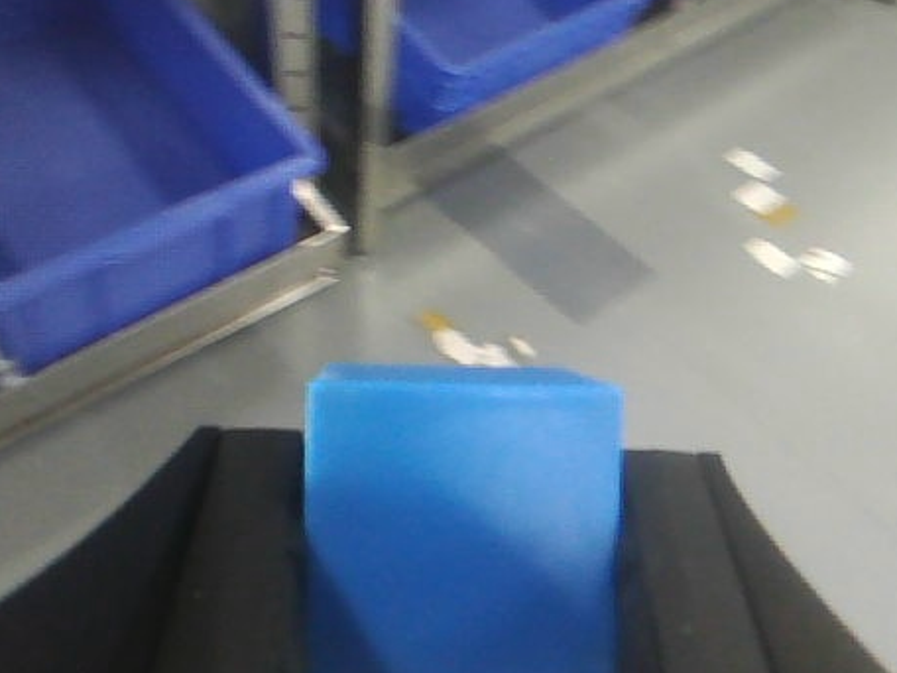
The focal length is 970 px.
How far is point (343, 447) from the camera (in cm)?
11.3
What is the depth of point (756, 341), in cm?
138.9
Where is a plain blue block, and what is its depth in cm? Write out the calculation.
Location: (465, 485)
Edges: (307, 533), (616, 533)
Span in the image = 616 - 307 = 309 px
Real span ≈ 3.7 cm
Depth = focal length * real span / span in the image = 970 * 3.7 / 309 = 11.6 cm
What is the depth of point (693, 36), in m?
1.73
